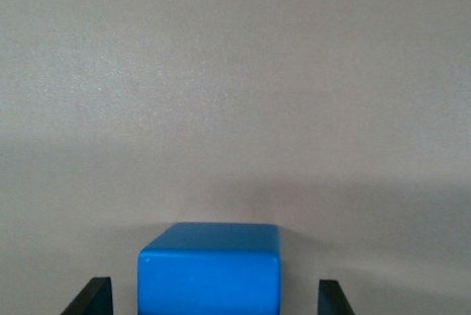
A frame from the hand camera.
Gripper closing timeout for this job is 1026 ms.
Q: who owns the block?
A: can't tell from a photo
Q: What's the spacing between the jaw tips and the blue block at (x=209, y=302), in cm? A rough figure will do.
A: Around 3cm to the blue block at (x=209, y=302).
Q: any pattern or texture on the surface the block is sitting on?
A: It's plain grey with a fine, slightly speckled grain.
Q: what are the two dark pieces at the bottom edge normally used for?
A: gripping objects
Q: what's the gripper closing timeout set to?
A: The gripper closing timeout is 1026 ms.
